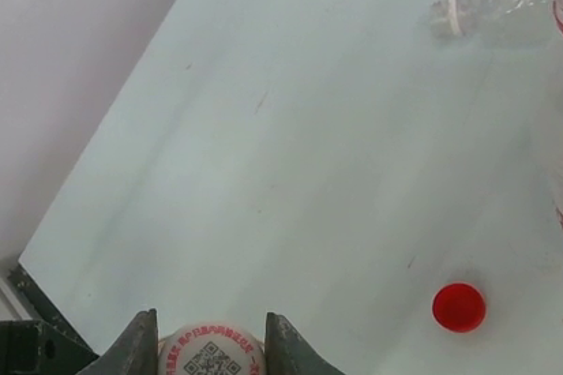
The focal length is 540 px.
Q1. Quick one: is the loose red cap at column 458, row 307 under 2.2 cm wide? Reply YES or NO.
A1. NO.

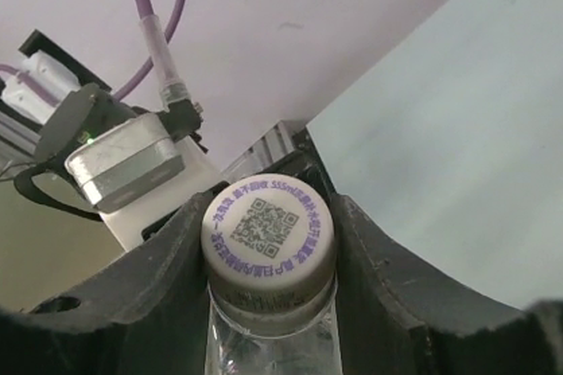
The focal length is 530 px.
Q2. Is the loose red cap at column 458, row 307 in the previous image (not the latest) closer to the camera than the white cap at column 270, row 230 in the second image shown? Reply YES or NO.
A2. NO.

